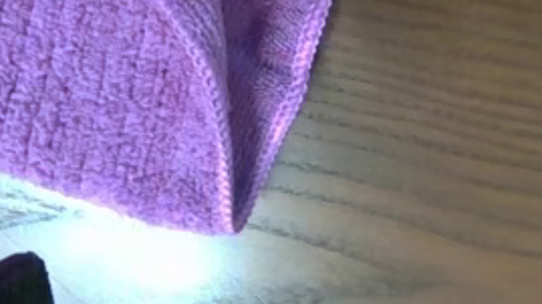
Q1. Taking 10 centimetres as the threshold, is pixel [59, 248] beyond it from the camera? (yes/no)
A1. Yes.

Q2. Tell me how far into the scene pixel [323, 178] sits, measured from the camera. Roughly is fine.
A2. 19 centimetres.

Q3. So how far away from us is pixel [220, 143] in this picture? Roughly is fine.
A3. 17 centimetres.

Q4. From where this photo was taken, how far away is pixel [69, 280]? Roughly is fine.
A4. 21 centimetres.

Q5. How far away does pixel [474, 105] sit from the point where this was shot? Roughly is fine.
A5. 18 centimetres.

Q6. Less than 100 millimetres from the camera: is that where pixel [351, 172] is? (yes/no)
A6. No.

